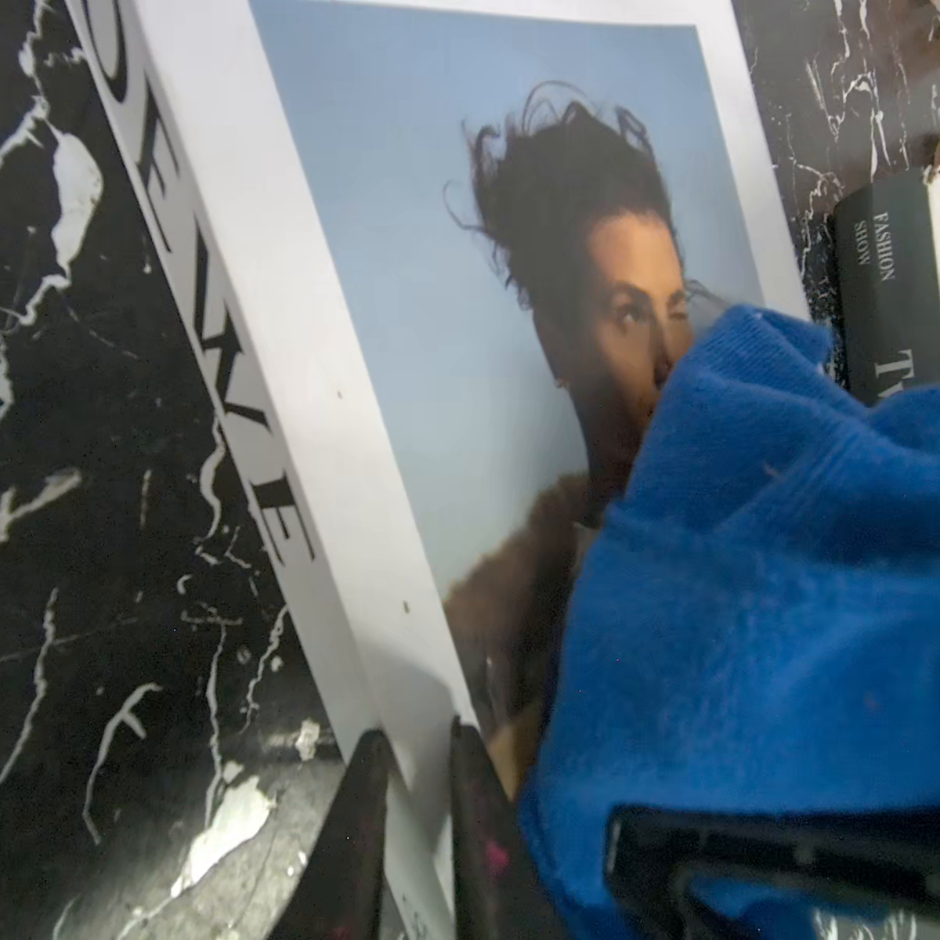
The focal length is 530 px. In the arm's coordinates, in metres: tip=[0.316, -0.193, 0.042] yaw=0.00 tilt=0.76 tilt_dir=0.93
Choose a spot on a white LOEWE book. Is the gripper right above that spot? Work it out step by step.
White LOEWE book: at (460, 204)
Going straight down, the gripper lands at: (425, 756)
Offset right in the image ~ 0.011 m
Offset up in the image ~ 0.105 m
Image right, in the arm's axes = (cos(yaw), sin(yaw)) = (cos(0.00), sin(0.00)) = (1.000, 0.000)
Image up, in the arm's axes = (-sin(yaw), cos(yaw)) = (0.000, 1.000)
Move = offset right * image right + offset up * image up = 0.011 * (1.000, 0.000) + 0.105 * (0.000, 1.000) = (0.011, 0.105) m
Goal = tip + move = (0.316, -0.193) + (0.011, 0.105) = (0.327, -0.088) m
Distance to move = sqrt(0.011**2 + 0.105**2) = 0.106 m
Lined up (within 0.02 m)? 0.106 >= 0.02, so no
